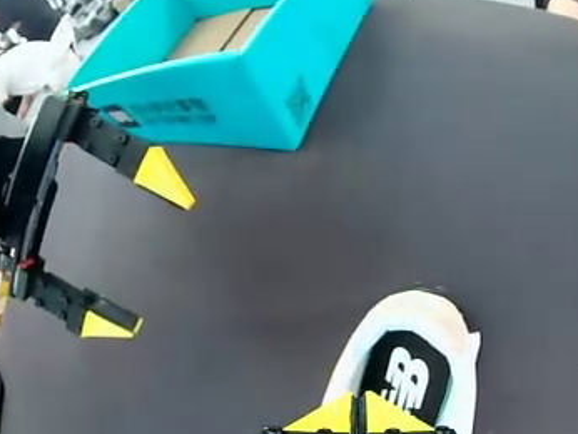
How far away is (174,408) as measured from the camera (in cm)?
31.3

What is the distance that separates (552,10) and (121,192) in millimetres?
1047

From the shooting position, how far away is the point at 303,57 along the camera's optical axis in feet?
1.112

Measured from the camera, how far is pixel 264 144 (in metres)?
0.388

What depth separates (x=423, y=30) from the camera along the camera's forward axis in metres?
0.398

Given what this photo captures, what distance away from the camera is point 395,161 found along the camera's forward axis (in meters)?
0.330

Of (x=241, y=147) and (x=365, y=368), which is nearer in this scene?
(x=365, y=368)

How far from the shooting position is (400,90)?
36.5 centimetres

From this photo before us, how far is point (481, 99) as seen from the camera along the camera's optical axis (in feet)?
1.062

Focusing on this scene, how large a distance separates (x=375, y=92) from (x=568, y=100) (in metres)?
0.225

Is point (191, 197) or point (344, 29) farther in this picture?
point (344, 29)

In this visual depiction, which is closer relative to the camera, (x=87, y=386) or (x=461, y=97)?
(x=461, y=97)

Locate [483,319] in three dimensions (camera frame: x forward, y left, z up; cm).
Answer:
(24.1, -15.4, -8.0)

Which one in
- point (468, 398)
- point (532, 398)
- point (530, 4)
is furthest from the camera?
point (530, 4)

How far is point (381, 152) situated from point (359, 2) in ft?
0.829

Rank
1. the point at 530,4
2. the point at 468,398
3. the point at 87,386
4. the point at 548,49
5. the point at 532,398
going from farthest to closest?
the point at 530,4, the point at 87,386, the point at 548,49, the point at 532,398, the point at 468,398

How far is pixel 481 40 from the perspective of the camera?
35.9cm

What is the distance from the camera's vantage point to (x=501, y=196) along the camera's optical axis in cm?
27.5

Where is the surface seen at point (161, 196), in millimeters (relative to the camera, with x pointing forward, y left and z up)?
(184, 70, 13)

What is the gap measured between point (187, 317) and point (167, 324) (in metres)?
0.030

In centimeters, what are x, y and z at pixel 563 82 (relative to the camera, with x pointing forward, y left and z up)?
(29.5, -30.3, 17.3)

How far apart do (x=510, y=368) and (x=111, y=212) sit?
52.1 cm

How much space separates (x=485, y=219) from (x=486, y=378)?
0.138 metres
